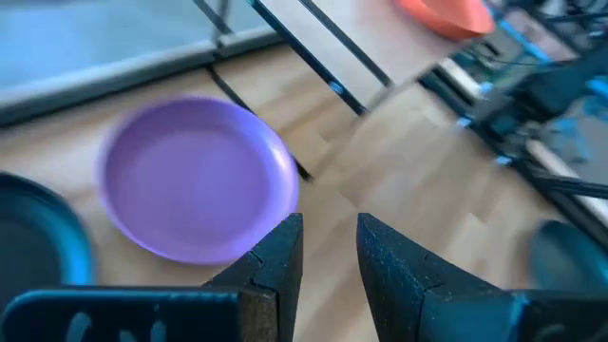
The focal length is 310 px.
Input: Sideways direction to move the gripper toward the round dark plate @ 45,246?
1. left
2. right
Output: 1.
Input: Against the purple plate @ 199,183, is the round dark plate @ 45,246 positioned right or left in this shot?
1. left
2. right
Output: 1.
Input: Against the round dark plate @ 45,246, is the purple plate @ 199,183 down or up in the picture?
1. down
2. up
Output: 2.
